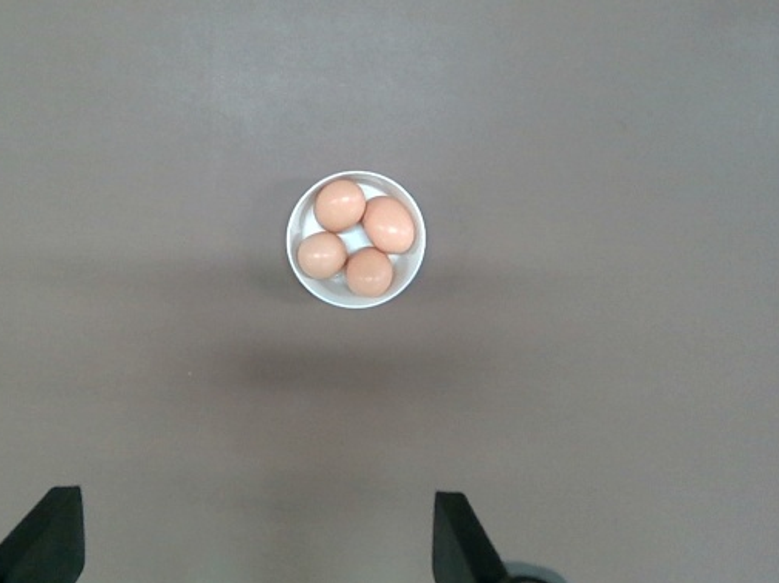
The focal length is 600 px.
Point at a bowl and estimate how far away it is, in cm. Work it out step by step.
Position in the image: (327, 290)
Edges: (286, 239), (424, 239)
Size in the image = 424 - 286 = 138 px
Physical size: about 12.5 cm
Distance from the camera = focal length * physical size / size in the image = 600 * 12.5 / 138 = 54.3 cm
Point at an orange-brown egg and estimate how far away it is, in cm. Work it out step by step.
Position in the image: (389, 225)
Edges: (375, 197), (402, 252)
Size in the image = sqrt((402 - 375)^2 + (252 - 197)^2) = 61 px
Physical size: about 5.4 cm
Distance from the camera = focal length * physical size / size in the image = 600 * 5.4 / 61 = 53.1 cm
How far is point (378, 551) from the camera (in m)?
0.647
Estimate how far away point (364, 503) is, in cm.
63.3
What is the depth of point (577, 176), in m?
0.549
